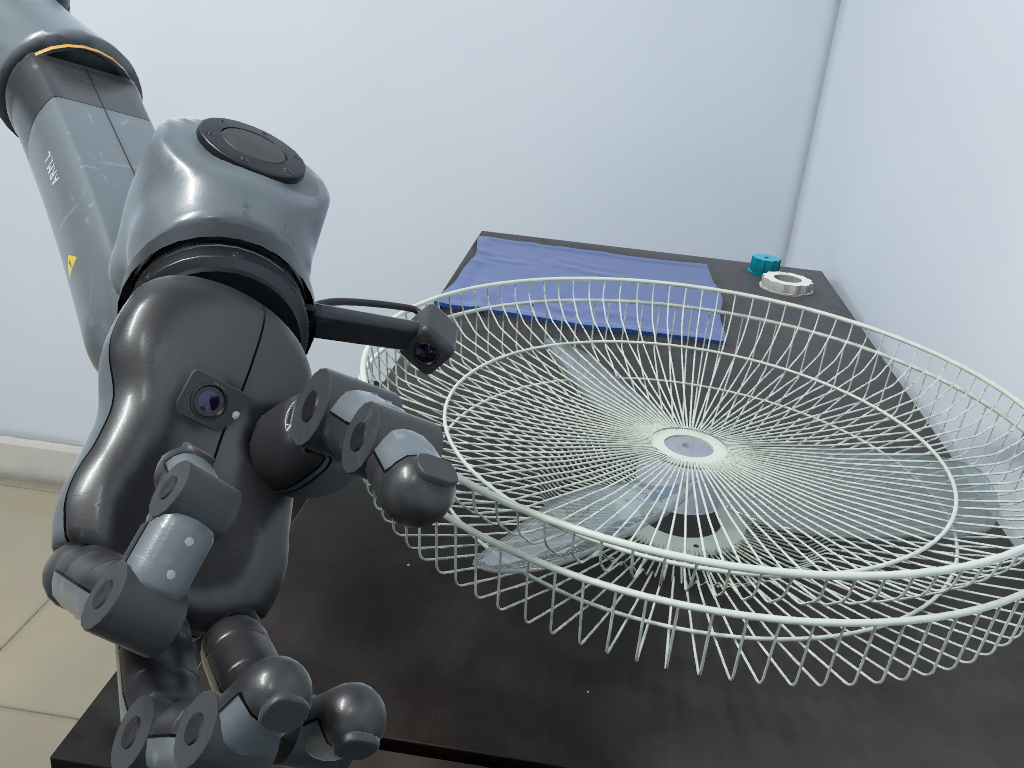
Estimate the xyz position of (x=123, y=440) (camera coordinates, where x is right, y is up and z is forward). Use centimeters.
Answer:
(-10.9, -1.6, 26.1)

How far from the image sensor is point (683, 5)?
153.9 cm

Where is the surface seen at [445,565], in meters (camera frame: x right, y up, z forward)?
(-0.041, -0.113, 0.582)

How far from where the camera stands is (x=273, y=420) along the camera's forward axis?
272 millimetres

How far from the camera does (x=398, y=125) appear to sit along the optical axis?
1668 millimetres

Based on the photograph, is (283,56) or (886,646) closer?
(886,646)

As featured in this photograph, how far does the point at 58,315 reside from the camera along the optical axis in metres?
1.89

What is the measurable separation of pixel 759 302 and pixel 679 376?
0.31 metres

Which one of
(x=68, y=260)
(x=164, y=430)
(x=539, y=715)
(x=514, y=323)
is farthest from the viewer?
(x=514, y=323)

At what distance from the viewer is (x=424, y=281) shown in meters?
1.77

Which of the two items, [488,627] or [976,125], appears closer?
[488,627]

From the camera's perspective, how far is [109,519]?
0.25m

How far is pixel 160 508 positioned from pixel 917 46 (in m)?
1.11

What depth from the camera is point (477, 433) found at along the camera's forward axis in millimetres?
757

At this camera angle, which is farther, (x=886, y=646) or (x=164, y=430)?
(x=886, y=646)

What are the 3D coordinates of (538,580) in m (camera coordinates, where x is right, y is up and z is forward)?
(0.015, -0.109, 0.518)

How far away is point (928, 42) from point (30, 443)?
6.078 ft

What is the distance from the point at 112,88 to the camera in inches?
20.95

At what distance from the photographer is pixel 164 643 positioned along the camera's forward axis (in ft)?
0.69

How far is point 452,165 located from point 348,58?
25.6 cm

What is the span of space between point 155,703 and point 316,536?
38.7cm

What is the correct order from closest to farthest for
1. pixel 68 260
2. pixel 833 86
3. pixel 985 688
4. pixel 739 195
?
pixel 68 260
pixel 985 688
pixel 833 86
pixel 739 195

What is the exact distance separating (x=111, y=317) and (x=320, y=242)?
1422 mm
